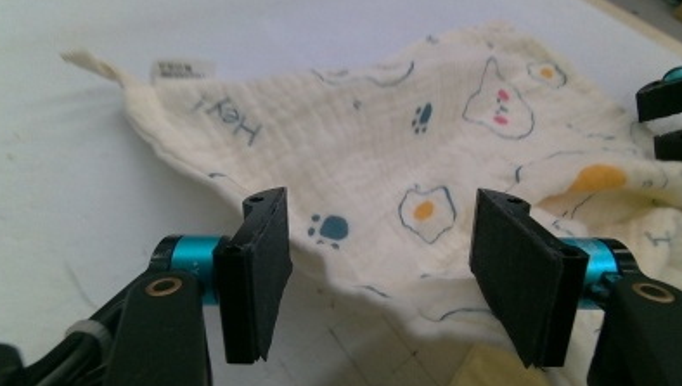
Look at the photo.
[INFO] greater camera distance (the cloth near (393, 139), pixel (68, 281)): cloth near (393, 139)
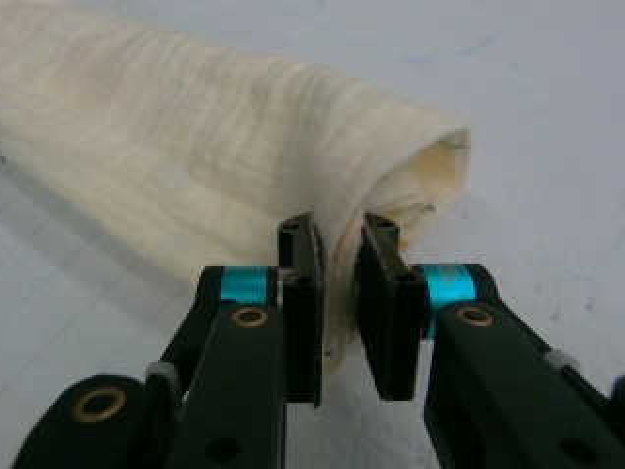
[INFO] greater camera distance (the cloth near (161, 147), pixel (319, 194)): cloth near (161, 147)
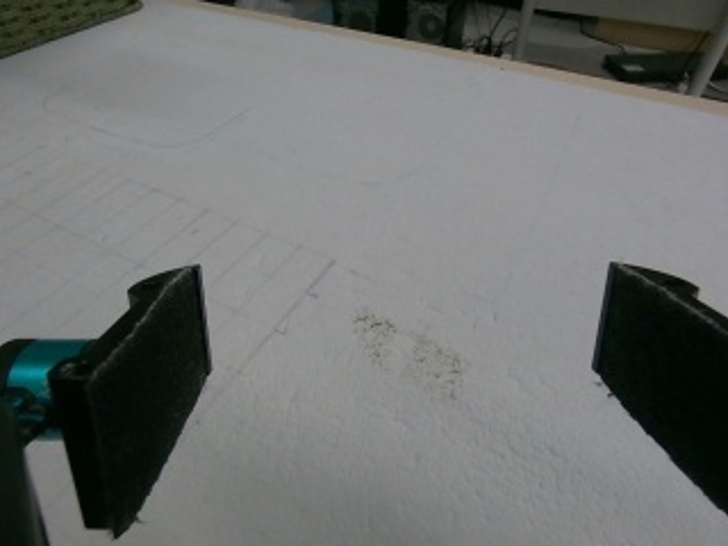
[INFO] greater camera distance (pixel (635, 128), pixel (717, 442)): pixel (635, 128)
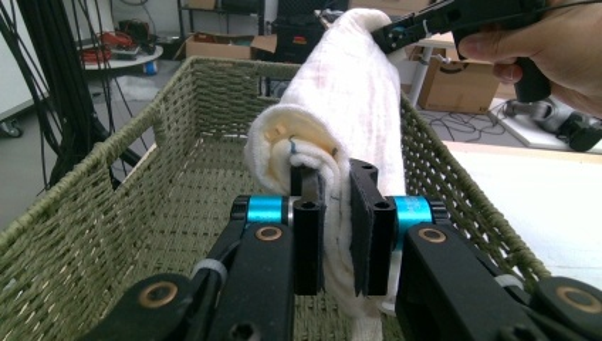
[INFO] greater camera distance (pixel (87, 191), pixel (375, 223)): pixel (87, 191)
